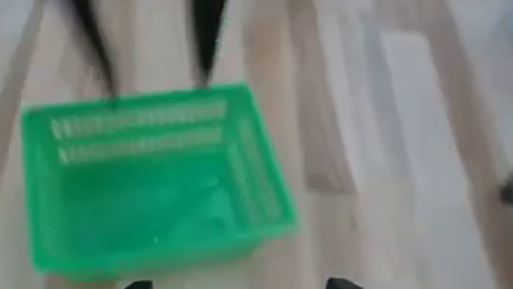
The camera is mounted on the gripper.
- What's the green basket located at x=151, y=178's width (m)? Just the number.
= 0.15
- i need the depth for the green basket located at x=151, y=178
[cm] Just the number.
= 36
